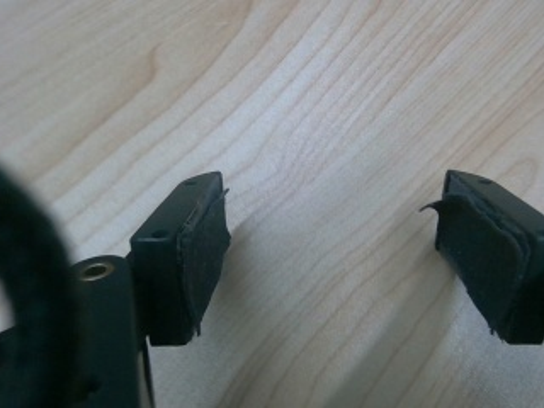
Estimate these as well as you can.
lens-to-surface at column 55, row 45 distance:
0.15 metres
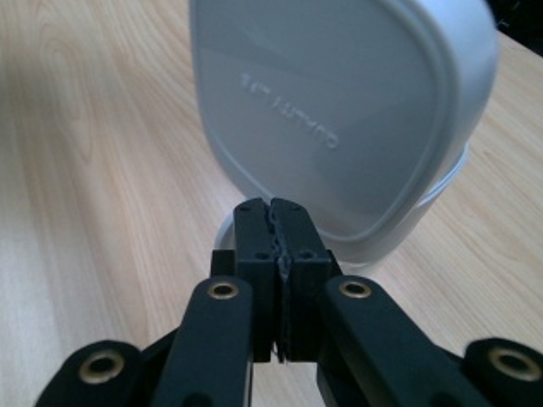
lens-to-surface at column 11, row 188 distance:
0.23 metres
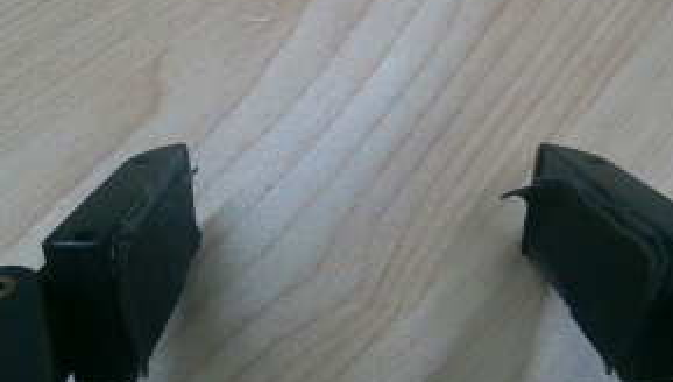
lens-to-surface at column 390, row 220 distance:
0.11 metres
